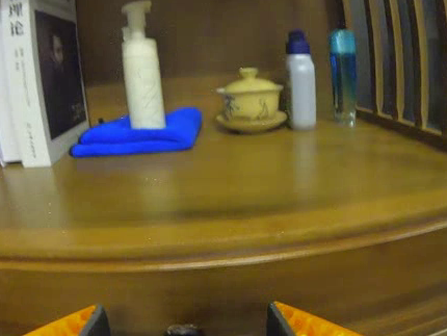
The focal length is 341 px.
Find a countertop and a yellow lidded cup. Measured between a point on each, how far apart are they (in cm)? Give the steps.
Countertop: at (187, 194), depth ~ 24.5 cm
Yellow lidded cup: at (251, 100), depth ~ 38.1 cm
Gap in the image plane ~ 13.3 cm
Depth gap = 38.1 - 24.5 = 13.6 cm
Distance = sqrt(gap in the image plane**2 + depth gap**2) = sqrt(13.3**2 + 13.6**2) = 19.0 cm
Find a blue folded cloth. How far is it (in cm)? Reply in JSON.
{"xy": [138, 134], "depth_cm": 36.4}
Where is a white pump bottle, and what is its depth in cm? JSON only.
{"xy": [142, 71], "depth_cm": 38.1}
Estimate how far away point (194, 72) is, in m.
0.49
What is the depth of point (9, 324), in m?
0.19
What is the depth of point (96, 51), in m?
0.47
